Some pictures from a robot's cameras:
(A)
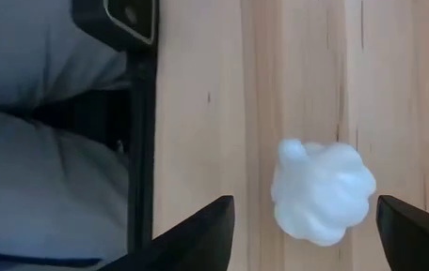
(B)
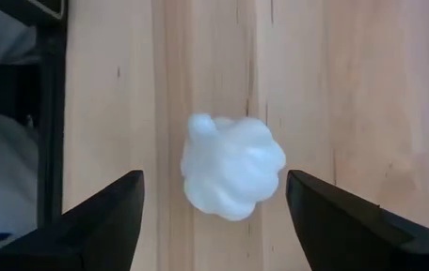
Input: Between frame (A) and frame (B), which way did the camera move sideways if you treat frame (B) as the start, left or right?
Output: left
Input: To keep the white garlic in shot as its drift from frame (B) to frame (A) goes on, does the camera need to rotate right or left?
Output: right
